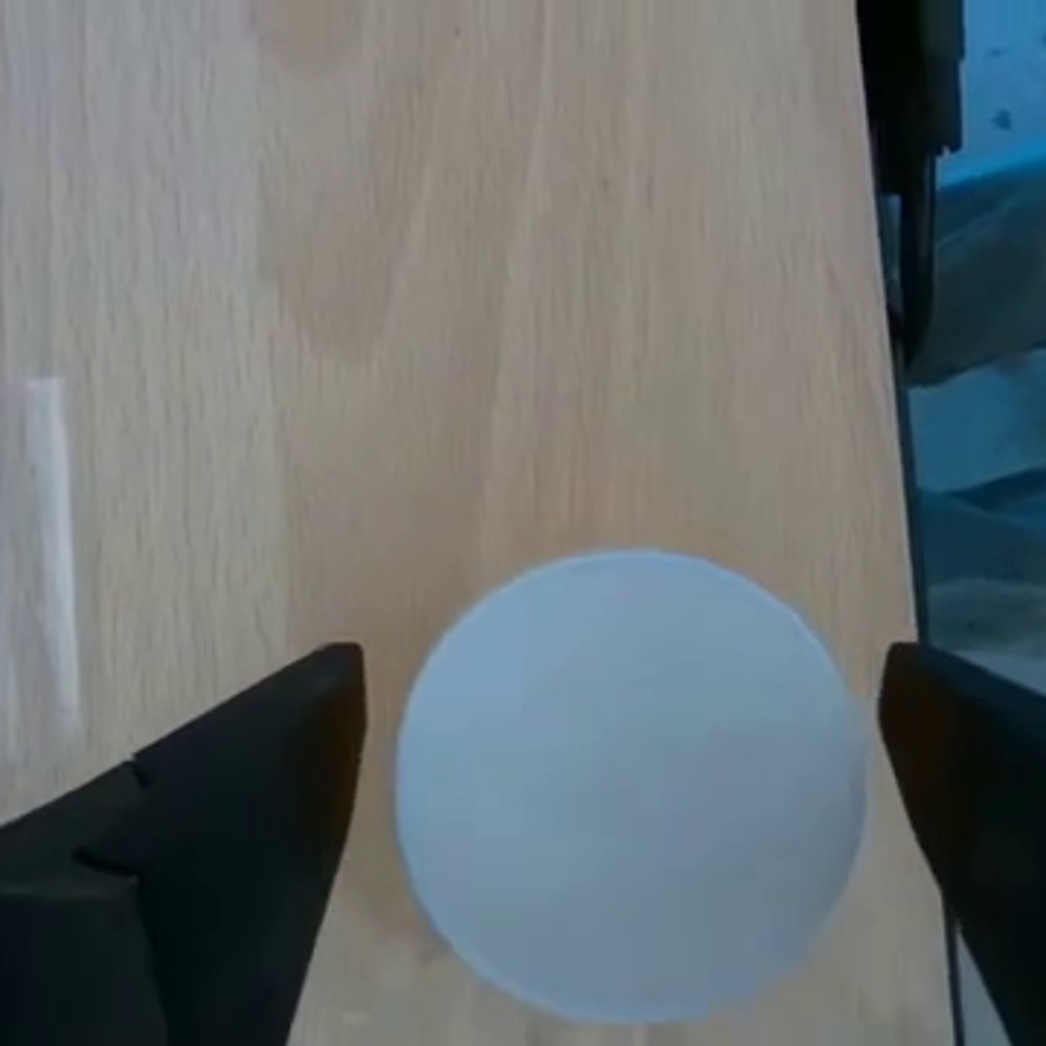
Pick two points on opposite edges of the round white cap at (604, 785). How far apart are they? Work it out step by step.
Physical span ~ 4.4 cm
Opposite edges: (397, 778), (864, 794)
Span in pixels = sqrt((864 - 397)**2 + (794 - 778)**2) = 467 px
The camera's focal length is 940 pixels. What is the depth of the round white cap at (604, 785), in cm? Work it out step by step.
Depth = focal length * physical span / span in pixels = 940 * 4.4 / 467 = 8.9 cm
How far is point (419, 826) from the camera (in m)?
0.09
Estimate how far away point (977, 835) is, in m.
0.08
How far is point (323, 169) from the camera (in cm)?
15.7
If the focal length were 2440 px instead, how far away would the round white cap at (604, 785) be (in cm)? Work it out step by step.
Depth = focal length * physical span / span in pixels = 2440 * 4.4 / 467 = 23.0 cm
